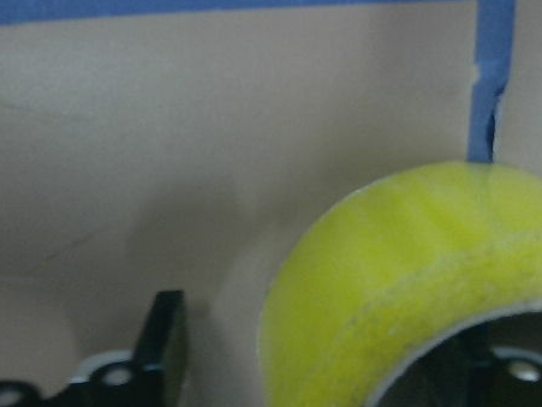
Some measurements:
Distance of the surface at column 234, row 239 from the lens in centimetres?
Looks like 15.6 cm.

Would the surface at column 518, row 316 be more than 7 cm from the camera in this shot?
yes

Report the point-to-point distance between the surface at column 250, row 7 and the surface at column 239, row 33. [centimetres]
It comes to 0.7 cm.

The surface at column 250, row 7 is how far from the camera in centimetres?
Its depth is about 13.5 cm.

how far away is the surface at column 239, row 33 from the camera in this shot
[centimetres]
13.7 cm from the camera.

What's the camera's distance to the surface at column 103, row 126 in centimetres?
14.2 cm, roughly.

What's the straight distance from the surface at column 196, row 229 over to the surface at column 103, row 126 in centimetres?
It's about 3.7 cm.

